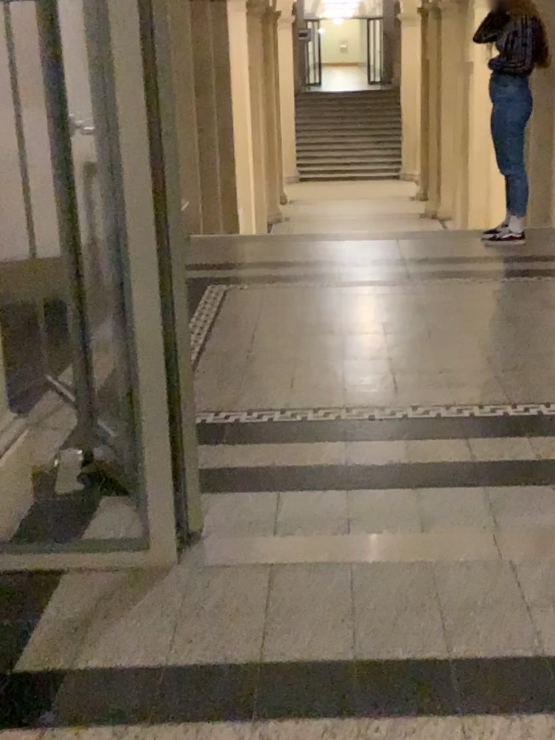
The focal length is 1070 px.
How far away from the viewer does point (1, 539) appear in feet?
9.36

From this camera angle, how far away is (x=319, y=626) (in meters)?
2.42

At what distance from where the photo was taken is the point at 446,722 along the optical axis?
204 centimetres

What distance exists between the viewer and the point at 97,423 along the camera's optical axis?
3.53 meters

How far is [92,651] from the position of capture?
2355 millimetres

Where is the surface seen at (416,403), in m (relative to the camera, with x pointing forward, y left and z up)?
(3.84, -0.50, -0.12)

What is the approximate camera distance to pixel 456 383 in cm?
404

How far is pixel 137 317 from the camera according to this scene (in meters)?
2.62

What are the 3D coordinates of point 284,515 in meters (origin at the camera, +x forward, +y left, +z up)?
(2.98, -0.02, -0.40)

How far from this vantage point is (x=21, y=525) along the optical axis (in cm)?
297

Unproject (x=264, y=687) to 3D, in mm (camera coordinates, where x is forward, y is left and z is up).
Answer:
(2188, 25, -639)

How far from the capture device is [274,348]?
4.55 meters
